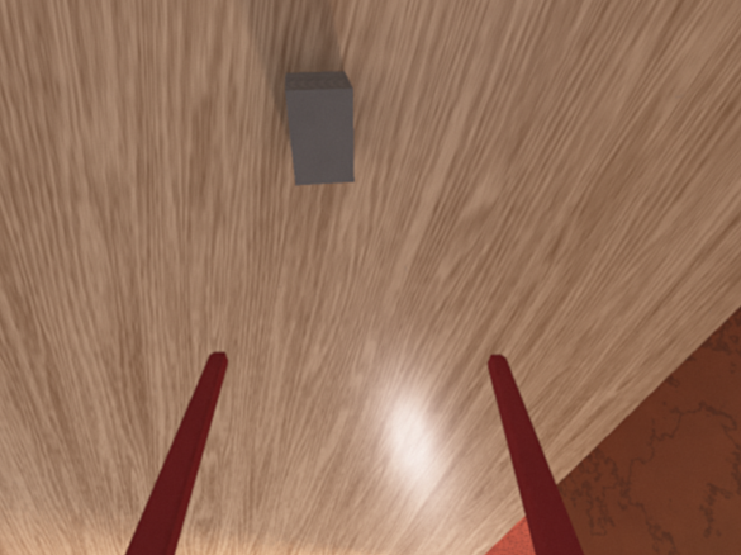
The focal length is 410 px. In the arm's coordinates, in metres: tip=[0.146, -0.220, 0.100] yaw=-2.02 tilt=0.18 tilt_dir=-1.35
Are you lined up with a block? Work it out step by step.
Block: pixel (321, 127)
Spot straight below the gripper: (334, 226)
Gap right in the image ≈ -0.007 m
Gap up in the image ≈ 0.060 m
Image right, in the arm's axes = (cos(yaw), sin(yaw)) = (cos(-2.02), sin(-2.02)) = (-0.434, -0.901)
Image up, in the arm's axes = (-sin(yaw), cos(yaw)) = (0.901, -0.434)
Move = gap right × image right + gap up × image up = -0.007 × (-0.434, -0.901) + 0.060 × (0.901, -0.434) = (0.057, -0.020) m
Goal = tip + move = (0.146, -0.220) + (0.057, -0.020) = (0.203, -0.240) m
Distance to move = √(0.057² + (-0.020)²) = 0.060 m
Lined up (within 0.02 m)? 0.060 ≥ 0.02, so no
